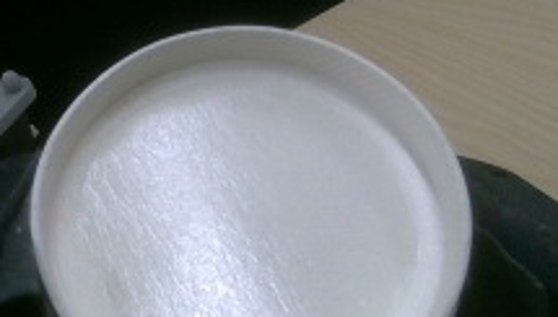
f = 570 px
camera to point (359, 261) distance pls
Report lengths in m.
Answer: 0.081 meters
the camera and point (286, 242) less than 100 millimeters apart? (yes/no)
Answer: Yes
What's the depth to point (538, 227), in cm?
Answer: 8.5 centimeters
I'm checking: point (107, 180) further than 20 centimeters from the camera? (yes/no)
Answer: No
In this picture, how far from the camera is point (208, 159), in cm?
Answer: 8.5 centimeters
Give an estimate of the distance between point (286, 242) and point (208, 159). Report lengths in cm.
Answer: 1.7 centimeters
